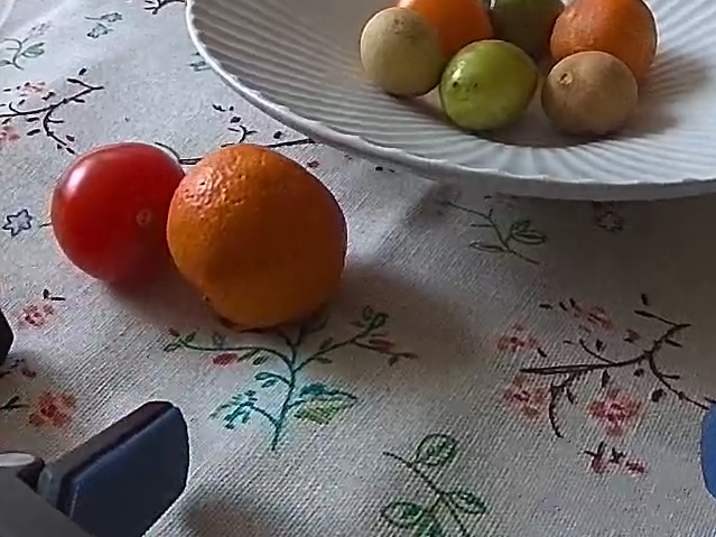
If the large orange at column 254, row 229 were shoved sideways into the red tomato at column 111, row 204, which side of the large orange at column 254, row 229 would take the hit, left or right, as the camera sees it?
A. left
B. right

A

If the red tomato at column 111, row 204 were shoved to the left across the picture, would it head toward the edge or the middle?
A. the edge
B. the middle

A

